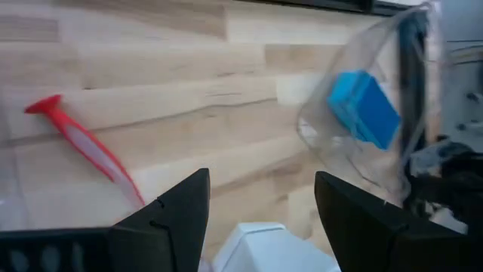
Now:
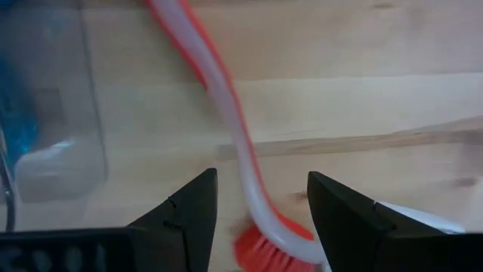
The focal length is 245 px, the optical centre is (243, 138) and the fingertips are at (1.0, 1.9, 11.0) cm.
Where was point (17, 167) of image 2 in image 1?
out of view
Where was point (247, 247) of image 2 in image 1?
out of view
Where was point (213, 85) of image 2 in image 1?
[117, 178]
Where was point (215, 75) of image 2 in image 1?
[116, 172]
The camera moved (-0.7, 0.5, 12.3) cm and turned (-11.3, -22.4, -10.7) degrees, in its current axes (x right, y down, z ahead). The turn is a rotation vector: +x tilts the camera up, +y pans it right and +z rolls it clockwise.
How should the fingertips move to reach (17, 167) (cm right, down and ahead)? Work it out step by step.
Match in image 1: out of view, so can't triangulate
Depth by eye ≈ 16.4 cm
Right of the camera ≈ -15.3 cm
Down from the camera ≈ 2.0 cm
From the fingertips = (right, down, depth) - fingertips = (-15.3, 2.0, 16.4) - (1.0, 1.9, 11.0) = (-16.3, 0.1, 5.4) cm
Would the fingertips close on that exact spot? no
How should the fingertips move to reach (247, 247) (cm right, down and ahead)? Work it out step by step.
Match in image 1: out of view, so can't triangulate
Depth by eye ≈ 17.6 cm
Right of the camera = (x - centre x) * depth / focal length = (247 - 243) * 17.6 / 245 = 0.3 cm
Down from the camera = (y - centre y) * depth / focal length = (247 - 138) * 17.6 / 245 = 7.8 cm
From the fingertips = (right, down, depth) - fingertips = (0.3, 7.8, 17.6) - (1.0, 1.9, 11.0) = (-0.7, 5.9, 6.6) cm
Would the fingertips close on that exact spot? no
